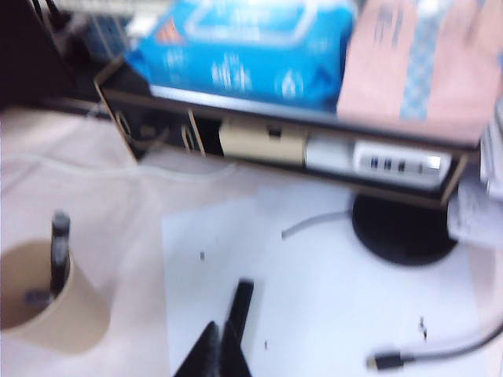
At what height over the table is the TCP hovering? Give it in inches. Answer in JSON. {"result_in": 8.5}
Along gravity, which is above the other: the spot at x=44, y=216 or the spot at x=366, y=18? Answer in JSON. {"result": "spot at x=366, y=18"}
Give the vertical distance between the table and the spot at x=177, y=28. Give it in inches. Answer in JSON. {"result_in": 6.3}
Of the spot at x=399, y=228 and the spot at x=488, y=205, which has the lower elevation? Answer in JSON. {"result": "spot at x=399, y=228"}
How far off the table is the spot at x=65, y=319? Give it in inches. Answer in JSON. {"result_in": 2.6}
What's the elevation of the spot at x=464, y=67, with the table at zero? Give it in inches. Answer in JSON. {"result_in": 6.4}
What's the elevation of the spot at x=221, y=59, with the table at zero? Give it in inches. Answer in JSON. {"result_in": 6.0}
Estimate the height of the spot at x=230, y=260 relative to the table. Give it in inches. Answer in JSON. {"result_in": 0.0}
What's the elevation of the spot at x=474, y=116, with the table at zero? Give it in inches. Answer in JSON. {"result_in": 5.6}
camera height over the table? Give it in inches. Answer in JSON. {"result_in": 12.3}
